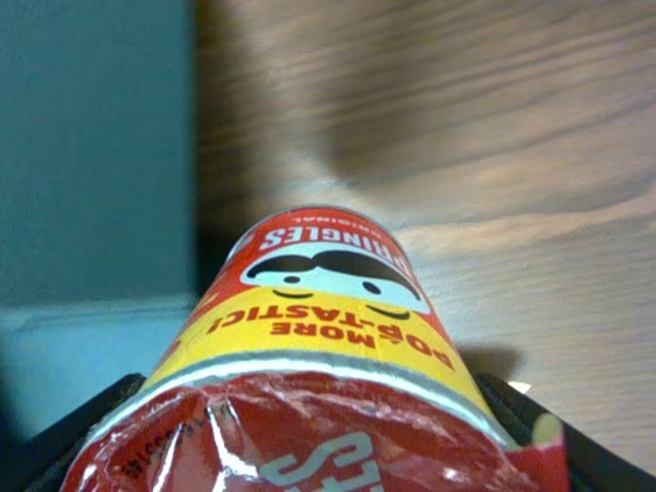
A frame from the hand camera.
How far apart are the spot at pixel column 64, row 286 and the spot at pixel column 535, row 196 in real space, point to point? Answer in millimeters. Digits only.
207
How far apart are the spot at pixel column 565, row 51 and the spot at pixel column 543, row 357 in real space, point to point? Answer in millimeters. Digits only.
148
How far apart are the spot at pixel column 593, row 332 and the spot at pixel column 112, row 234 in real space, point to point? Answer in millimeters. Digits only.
229
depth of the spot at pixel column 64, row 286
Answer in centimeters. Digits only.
16.2
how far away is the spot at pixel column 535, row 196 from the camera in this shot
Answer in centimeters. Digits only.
21.3
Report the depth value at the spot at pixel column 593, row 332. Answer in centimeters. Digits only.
22.9
